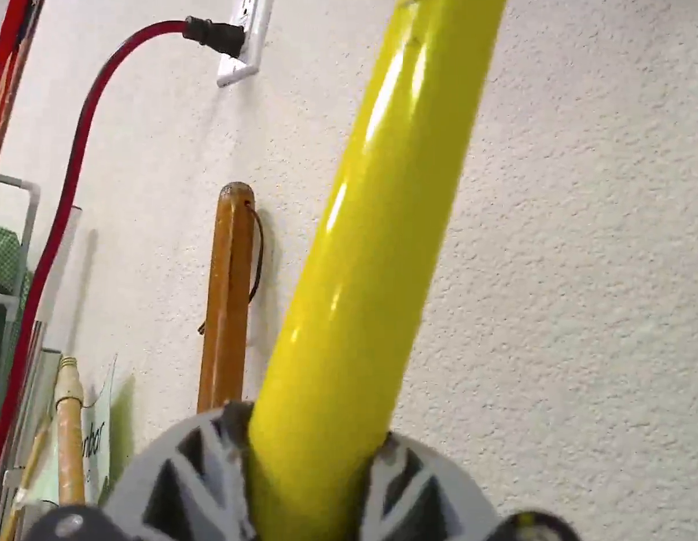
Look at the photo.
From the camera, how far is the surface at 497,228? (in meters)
About 0.307 m

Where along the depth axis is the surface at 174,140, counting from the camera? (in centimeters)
About 61.0 cm

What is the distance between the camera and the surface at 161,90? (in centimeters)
About 66.9 cm

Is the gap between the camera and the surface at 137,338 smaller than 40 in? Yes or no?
Yes

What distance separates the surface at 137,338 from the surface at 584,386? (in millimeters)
About 458 mm

